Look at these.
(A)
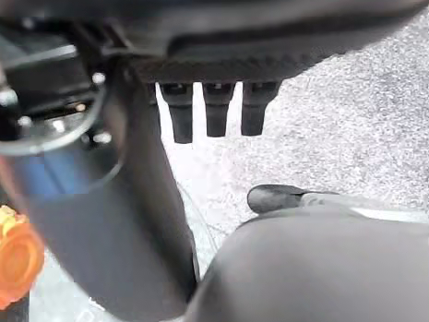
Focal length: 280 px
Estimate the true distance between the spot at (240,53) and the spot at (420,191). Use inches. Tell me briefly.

About 25.3 in apart.

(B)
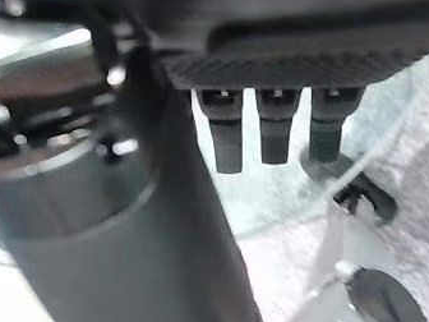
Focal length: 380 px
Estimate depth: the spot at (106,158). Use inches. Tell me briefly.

Depth: 2.1 in.

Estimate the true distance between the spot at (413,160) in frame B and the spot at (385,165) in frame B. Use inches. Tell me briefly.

About 1.6 in.

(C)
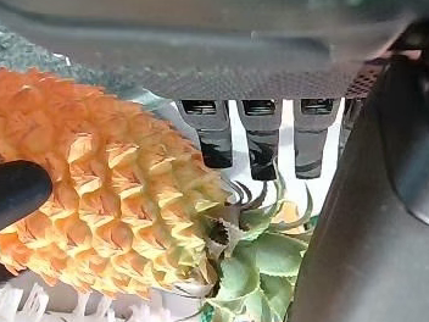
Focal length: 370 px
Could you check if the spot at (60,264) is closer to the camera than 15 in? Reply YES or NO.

YES

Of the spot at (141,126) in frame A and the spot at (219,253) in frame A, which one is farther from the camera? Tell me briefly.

The spot at (219,253) in frame A sits farther back.

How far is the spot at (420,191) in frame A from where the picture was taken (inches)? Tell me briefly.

I'd say 22.4 in.

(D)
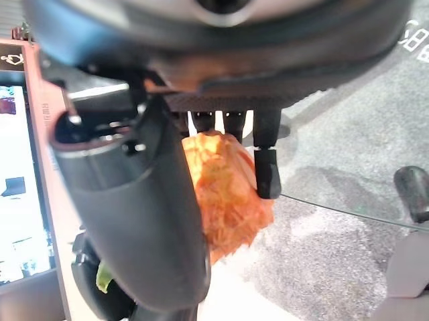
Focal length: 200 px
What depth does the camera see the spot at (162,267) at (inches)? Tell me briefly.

2.6 in.

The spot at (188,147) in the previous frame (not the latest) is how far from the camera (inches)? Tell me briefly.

About 7.8 in.

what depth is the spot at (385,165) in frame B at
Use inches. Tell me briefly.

24.5 in from the camera.

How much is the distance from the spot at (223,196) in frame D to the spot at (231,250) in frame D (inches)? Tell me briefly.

approx 1.2 in

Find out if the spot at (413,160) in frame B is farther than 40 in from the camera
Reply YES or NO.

NO

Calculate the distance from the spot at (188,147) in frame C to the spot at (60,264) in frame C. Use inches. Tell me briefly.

Best guess: 3.2 in.

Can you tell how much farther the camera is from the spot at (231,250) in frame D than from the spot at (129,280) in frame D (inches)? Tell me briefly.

It's 1.8 in farther away.

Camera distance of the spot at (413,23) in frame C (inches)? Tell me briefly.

Close to 2.0 in.

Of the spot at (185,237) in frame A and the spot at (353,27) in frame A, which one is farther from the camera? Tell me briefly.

I think the spot at (185,237) in frame A.

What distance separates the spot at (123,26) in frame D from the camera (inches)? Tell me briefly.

I'd estimate 1.5 in.

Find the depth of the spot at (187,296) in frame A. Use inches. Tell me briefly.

About 3.5 in from the camera.

